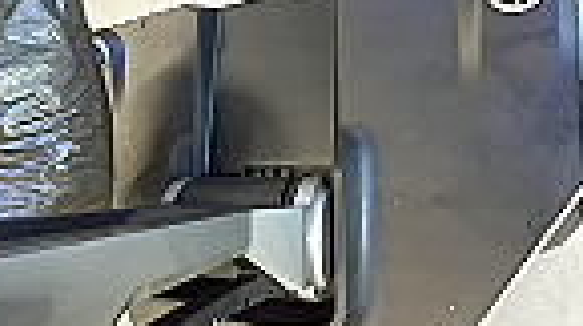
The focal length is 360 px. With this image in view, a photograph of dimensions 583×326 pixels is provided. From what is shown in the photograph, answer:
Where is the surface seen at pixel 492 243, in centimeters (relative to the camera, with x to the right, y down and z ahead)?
(19.0, 7.6, 34.8)

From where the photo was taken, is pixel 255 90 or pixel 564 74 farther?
pixel 255 90

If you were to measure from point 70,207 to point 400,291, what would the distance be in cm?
30.8

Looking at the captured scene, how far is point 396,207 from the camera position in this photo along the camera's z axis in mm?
372

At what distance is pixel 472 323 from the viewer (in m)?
0.348

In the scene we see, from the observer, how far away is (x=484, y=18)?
36.2cm

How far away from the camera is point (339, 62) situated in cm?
40.5

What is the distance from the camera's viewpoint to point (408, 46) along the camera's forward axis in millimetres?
384

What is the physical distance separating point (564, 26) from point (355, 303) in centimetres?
32.3

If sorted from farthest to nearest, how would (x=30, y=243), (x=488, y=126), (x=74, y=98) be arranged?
(x=488, y=126) > (x=74, y=98) > (x=30, y=243)

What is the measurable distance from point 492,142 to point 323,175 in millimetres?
163

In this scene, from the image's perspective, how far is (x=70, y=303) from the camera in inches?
5.94

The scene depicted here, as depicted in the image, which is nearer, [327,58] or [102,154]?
[102,154]

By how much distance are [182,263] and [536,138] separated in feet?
1.079

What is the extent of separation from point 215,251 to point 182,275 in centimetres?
2.7

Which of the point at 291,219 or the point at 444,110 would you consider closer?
the point at 291,219

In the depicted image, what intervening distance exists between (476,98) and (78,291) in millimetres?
362

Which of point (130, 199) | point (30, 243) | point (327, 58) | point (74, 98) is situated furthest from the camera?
point (130, 199)

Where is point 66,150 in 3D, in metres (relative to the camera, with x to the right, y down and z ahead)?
(-0.165, -0.009, 0.262)

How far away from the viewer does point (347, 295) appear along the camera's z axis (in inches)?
14.25

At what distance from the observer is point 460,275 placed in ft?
1.161

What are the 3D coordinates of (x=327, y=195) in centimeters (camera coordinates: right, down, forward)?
(3.5, 3.2, 35.7)

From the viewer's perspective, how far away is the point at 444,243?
35.9cm
